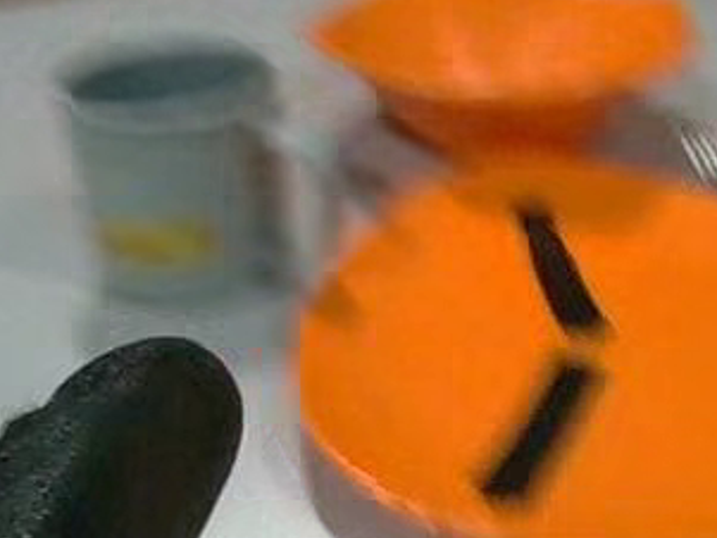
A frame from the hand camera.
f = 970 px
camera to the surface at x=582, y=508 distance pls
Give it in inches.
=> 10.5
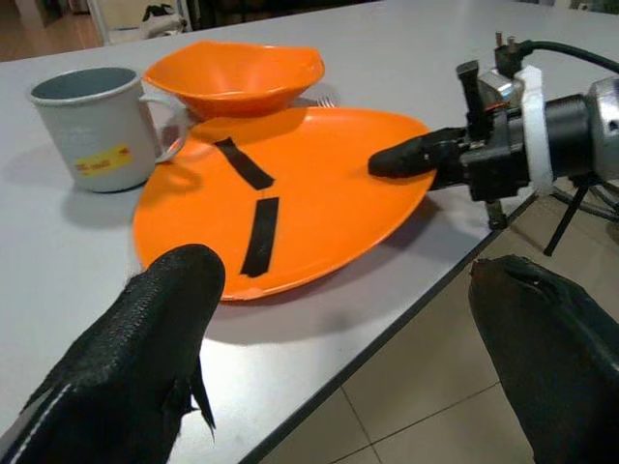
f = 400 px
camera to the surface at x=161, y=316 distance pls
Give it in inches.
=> 2.6
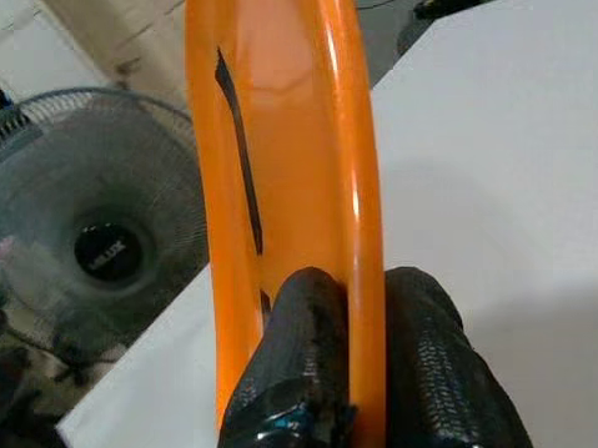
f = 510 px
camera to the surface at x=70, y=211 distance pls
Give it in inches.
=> 29.5
